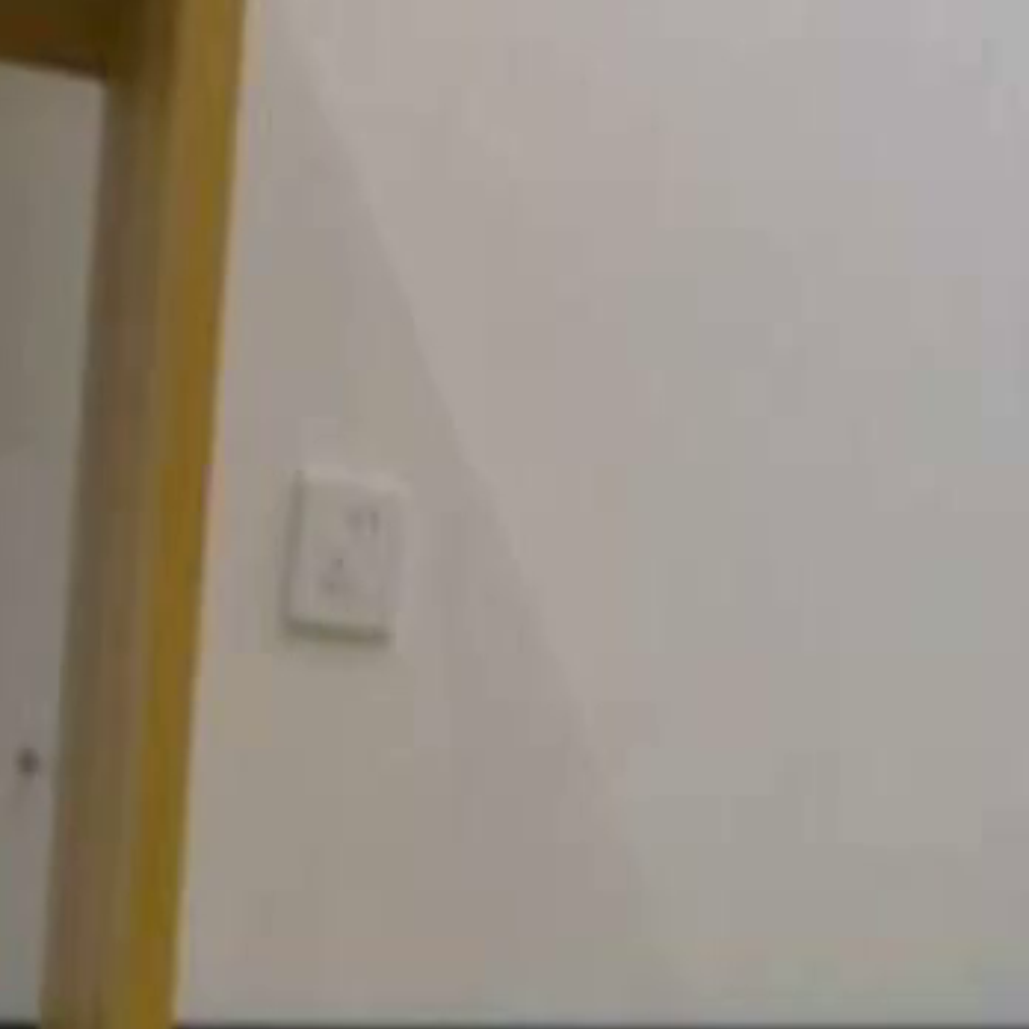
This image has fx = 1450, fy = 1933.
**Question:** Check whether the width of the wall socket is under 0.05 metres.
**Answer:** No

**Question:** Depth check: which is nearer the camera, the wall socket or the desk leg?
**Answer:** The desk leg

